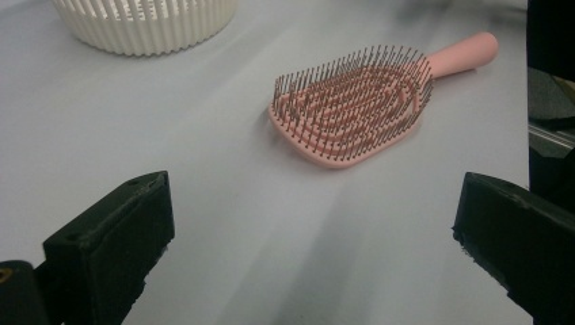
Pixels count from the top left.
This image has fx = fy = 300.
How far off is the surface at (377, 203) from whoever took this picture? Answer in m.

0.178 metres.

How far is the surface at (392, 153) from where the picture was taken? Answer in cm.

Estimated at 20.3 centimetres.

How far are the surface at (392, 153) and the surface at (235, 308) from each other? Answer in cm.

My estimate is 13.9 centimetres.

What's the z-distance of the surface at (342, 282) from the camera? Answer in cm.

It's about 14.8 centimetres away.

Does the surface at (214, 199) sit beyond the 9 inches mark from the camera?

Nope

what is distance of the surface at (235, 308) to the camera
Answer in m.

The surface at (235, 308) sits about 0.135 metres away.

